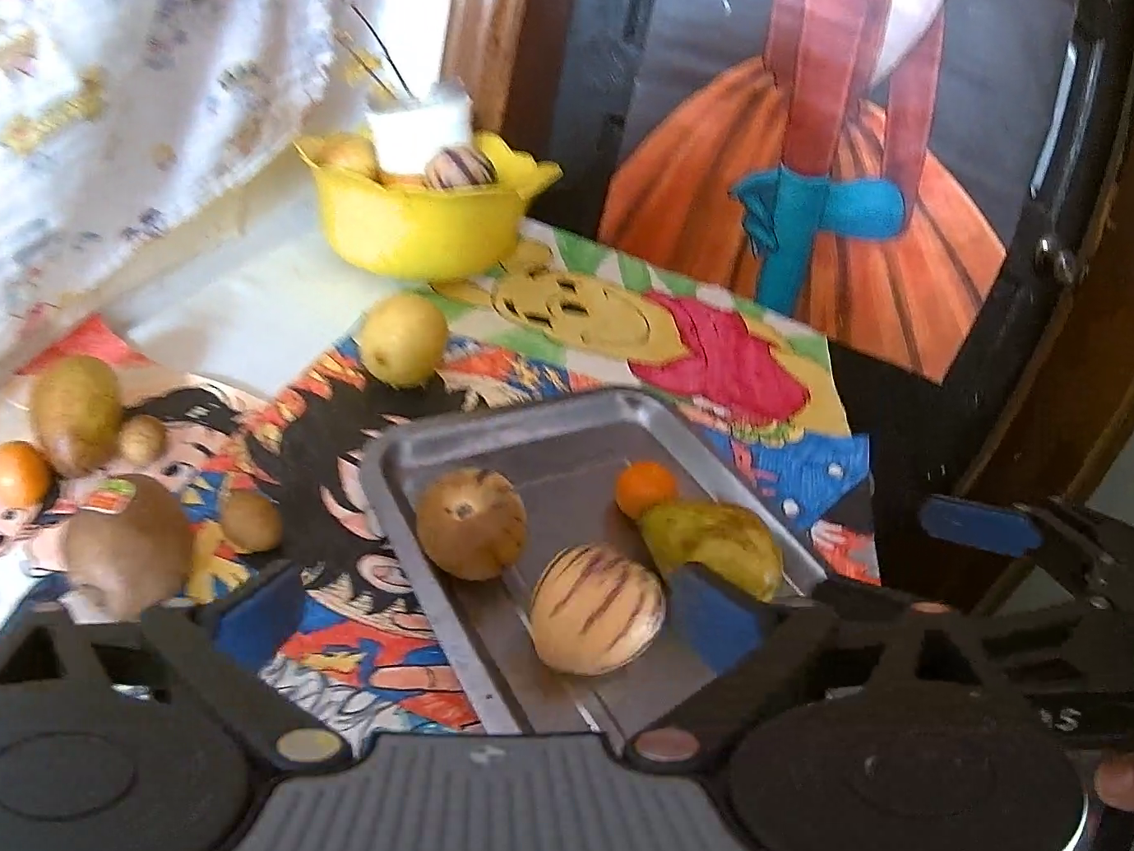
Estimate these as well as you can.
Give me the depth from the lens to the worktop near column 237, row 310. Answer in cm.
I'd say 42.3 centimeters.
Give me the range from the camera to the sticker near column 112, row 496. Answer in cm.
20.6 centimeters.
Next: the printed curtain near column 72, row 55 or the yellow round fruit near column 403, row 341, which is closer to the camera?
The closer one is the printed curtain.
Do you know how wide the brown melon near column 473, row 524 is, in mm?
My estimate is 48 millimeters.
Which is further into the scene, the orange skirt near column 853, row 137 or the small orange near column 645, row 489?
It would be the orange skirt.
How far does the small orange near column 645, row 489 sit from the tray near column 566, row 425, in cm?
Best guess: 7.9 centimeters.
